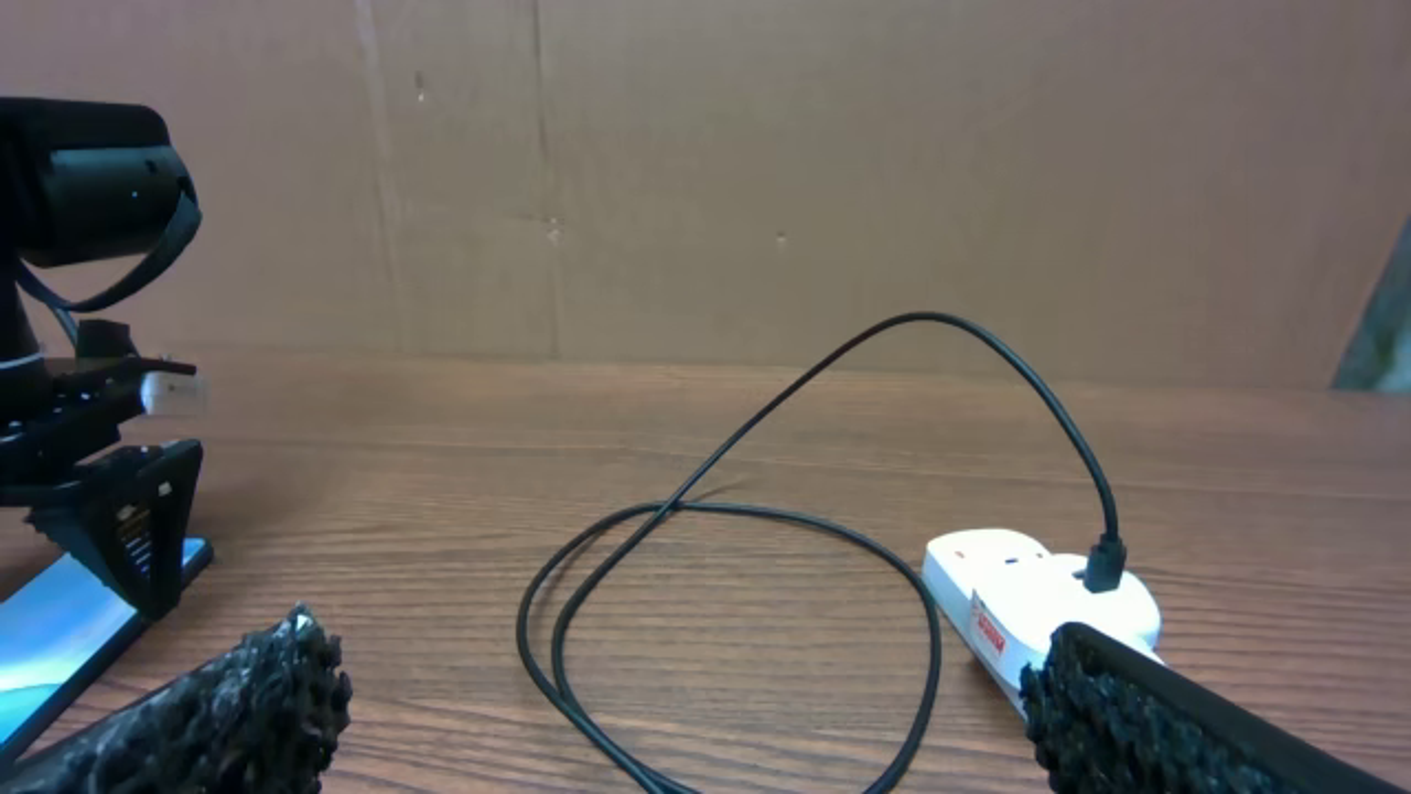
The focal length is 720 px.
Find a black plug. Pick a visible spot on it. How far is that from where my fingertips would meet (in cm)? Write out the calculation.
Where the fingertips would meet: at (697, 656), depth ≈ 9.5 cm
Black plug: at (1110, 552), depth ≈ 27.9 cm
Ahead = object depth - fingertip depth = 27.9 - 9.5 = 18.4 cm
Right of the fingertips ≈ 16.1 cm
Down from the fingertips ≈ 2.7 cm
Total distance = √(ahead² + right² + down²) = √(18.4² + 16.1² + 2.7²) = 24.6 cm
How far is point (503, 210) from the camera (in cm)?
59.4
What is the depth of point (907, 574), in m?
0.38
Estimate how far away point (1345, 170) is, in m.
0.53
